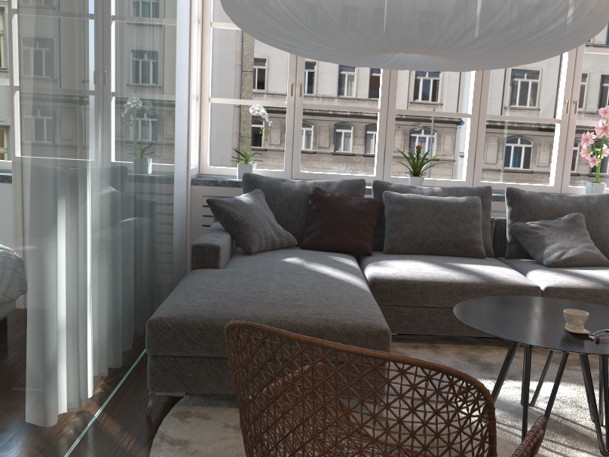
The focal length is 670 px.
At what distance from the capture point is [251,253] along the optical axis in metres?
3.91

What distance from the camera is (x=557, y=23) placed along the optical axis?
7.00ft

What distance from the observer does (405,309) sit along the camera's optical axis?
11.8 feet

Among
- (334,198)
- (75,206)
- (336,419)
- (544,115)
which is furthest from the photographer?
(544,115)

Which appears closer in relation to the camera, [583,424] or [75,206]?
[75,206]

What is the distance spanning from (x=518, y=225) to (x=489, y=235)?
205 mm

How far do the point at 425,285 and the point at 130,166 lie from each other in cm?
164

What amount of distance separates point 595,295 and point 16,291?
2965mm

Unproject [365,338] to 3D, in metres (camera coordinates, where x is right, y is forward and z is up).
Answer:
(0.24, 2.61, -0.44)

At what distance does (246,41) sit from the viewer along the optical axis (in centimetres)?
6039

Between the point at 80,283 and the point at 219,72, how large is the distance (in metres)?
60.9

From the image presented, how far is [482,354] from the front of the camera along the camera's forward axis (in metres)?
3.60

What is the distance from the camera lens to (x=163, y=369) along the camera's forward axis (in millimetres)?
2639

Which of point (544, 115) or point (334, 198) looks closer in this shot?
point (334, 198)

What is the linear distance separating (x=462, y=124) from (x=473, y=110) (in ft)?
174

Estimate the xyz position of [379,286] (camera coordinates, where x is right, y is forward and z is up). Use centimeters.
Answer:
(41, 359, -32)

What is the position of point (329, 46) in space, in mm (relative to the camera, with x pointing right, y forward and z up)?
(92, 2414, 651)

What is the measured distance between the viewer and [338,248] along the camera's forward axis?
4149 millimetres

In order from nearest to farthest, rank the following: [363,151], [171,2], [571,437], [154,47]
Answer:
[571,437]
[154,47]
[171,2]
[363,151]

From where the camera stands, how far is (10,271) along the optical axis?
1.81 m

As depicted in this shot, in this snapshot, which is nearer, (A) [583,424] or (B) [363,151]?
(A) [583,424]

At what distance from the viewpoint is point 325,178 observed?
16.5 feet

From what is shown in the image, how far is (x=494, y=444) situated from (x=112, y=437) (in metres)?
1.62
